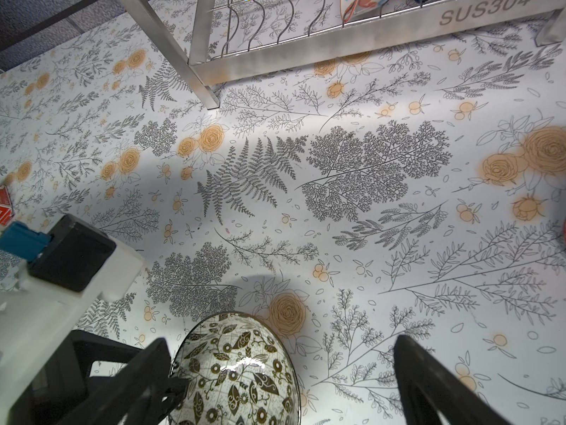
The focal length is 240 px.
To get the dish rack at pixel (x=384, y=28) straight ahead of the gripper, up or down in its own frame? up
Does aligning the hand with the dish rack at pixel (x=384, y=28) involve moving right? yes
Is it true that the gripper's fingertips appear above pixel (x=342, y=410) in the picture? yes
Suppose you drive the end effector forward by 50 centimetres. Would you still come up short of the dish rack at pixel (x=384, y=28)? no
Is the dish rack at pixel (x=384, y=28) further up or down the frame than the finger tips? up
